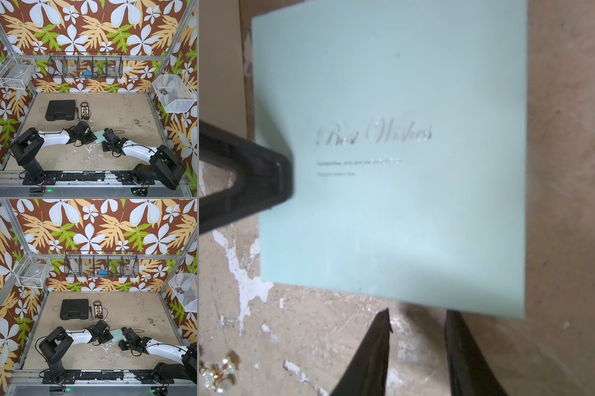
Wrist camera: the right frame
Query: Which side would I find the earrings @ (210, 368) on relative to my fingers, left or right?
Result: Left, as far as I can tell.
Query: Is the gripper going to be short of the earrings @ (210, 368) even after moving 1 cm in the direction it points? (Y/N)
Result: Y
